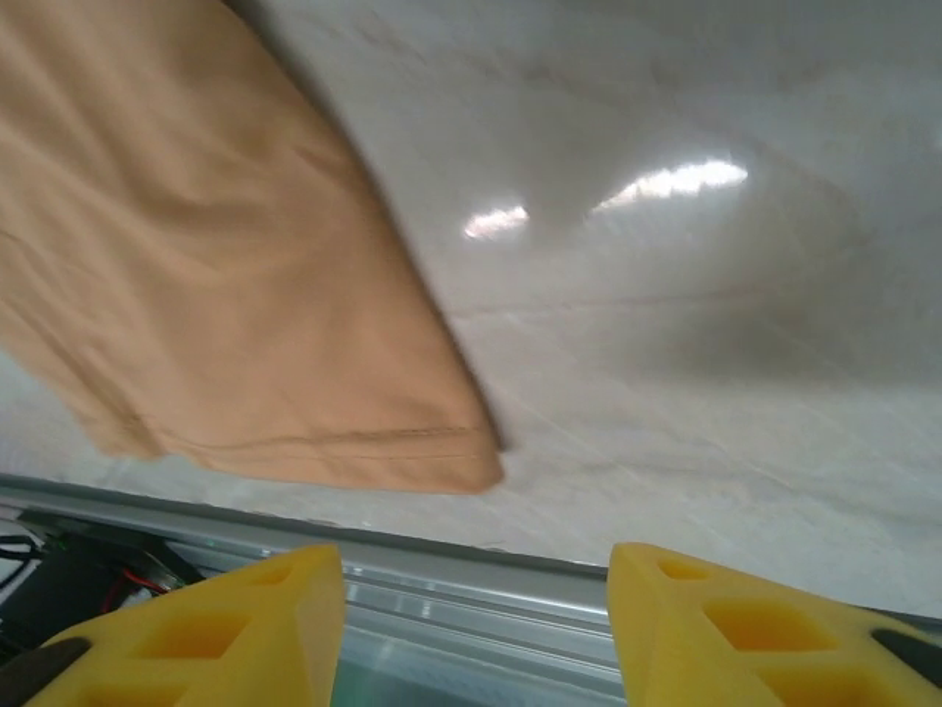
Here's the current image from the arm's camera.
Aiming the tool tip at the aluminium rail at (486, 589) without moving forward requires 6 millimetres right and 96 millimetres down.
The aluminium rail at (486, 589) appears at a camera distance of 209 millimetres.
